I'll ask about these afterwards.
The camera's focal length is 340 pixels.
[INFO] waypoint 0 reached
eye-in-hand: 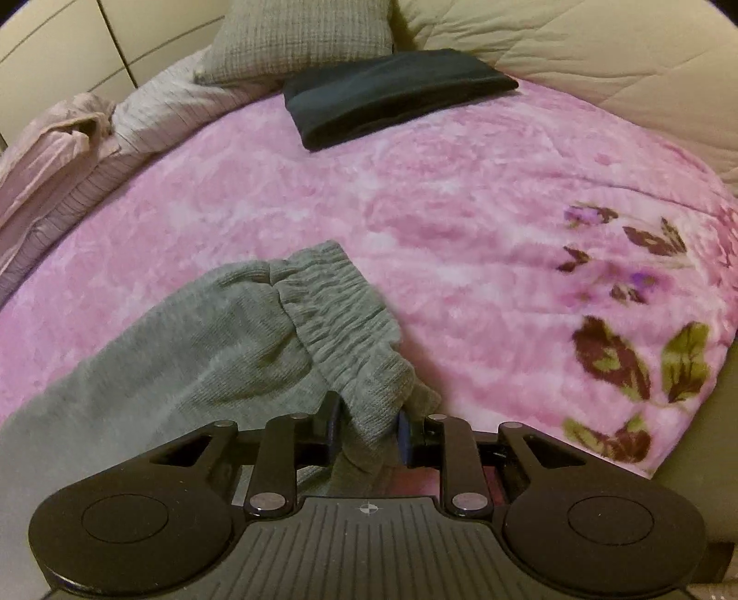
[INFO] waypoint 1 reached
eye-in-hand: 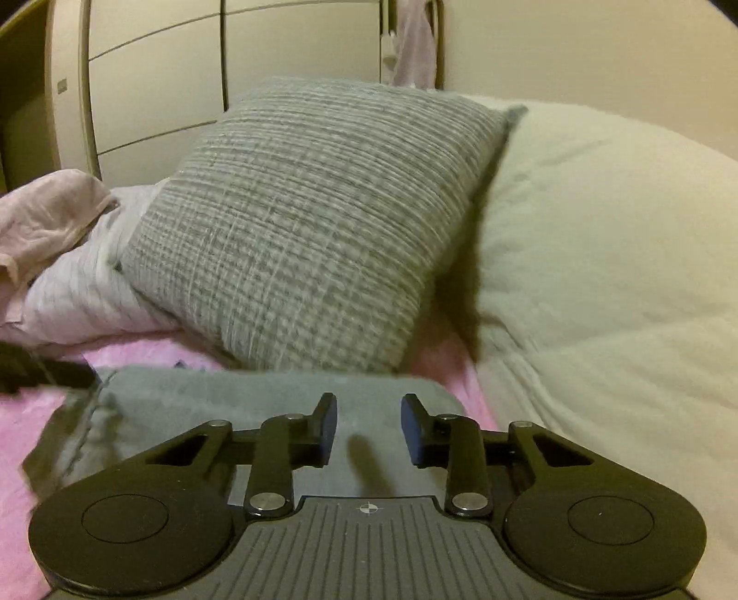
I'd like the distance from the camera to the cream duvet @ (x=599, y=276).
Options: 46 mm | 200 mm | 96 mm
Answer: 200 mm
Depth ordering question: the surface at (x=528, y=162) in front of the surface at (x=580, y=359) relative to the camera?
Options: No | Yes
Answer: No
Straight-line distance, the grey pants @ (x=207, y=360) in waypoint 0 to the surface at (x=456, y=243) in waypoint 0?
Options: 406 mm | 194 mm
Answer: 194 mm
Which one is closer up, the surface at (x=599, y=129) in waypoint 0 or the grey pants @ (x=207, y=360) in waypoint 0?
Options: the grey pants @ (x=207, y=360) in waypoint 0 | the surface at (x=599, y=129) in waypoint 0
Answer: the grey pants @ (x=207, y=360) in waypoint 0
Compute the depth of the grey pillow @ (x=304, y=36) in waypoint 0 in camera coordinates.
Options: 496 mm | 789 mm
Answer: 496 mm
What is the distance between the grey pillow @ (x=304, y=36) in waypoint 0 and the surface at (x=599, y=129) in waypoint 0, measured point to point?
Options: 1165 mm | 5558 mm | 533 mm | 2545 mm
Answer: 533 mm
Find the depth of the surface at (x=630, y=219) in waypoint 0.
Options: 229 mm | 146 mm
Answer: 229 mm
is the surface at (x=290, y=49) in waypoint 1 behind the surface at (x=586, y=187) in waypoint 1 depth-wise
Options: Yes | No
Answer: Yes
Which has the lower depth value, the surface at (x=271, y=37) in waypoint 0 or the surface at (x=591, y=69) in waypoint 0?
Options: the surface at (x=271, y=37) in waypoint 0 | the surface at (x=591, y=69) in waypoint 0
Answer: the surface at (x=591, y=69) in waypoint 0
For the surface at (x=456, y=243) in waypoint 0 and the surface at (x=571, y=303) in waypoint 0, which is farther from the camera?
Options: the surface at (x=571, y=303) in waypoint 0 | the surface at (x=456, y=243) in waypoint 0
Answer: the surface at (x=456, y=243) in waypoint 0
